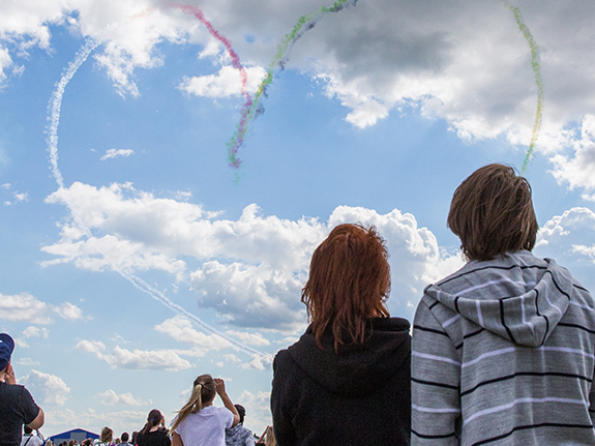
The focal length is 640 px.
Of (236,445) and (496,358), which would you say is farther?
(236,445)

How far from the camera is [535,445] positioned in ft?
6.76

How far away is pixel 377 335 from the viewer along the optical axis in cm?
255

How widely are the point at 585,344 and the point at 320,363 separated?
38.8 inches

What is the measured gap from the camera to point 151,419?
7757mm

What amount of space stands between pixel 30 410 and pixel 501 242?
12.2 ft

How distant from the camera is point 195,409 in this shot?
564 centimetres

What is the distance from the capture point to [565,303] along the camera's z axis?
2167mm

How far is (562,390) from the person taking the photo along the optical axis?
2131mm

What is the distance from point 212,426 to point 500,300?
4.15 metres

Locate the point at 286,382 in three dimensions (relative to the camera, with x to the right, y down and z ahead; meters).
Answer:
(-0.05, 0.67, 2.68)

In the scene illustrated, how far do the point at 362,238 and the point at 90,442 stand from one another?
24.3 metres

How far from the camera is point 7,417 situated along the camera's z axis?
4.49 metres

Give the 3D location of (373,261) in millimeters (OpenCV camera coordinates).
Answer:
(323, 164, 2724)

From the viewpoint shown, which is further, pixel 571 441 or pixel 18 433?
pixel 18 433

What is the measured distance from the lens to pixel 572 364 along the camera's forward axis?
215cm

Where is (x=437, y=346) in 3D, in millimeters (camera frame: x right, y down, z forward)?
(480, 423, 2194)

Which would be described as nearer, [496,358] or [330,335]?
[496,358]

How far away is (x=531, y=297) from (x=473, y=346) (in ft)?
0.82

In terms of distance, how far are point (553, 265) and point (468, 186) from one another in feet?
1.38

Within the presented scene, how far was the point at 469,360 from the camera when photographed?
2.17 m

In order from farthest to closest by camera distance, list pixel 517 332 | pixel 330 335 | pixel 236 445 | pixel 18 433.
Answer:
pixel 236 445 → pixel 18 433 → pixel 330 335 → pixel 517 332

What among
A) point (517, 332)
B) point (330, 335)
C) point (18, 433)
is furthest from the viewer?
point (18, 433)
